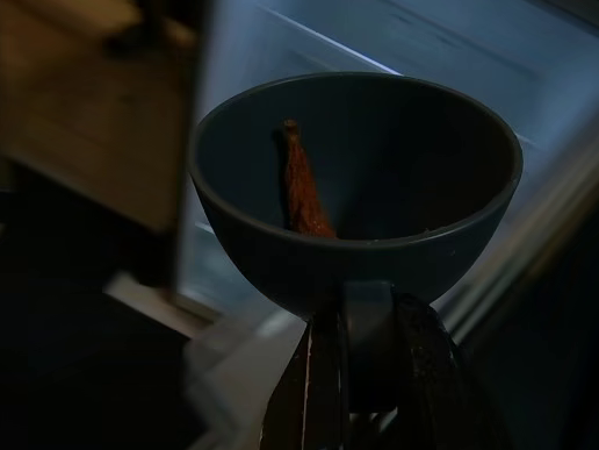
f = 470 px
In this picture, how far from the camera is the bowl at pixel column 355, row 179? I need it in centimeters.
17.7 centimeters.
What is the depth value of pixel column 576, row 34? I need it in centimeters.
41.0 centimeters.
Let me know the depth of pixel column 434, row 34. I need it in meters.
0.472 meters.
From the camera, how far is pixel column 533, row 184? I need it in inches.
20.4 inches.
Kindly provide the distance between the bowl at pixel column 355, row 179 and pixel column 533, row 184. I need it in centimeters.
42.1 centimeters.
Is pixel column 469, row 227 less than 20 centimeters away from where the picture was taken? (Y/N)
Y.
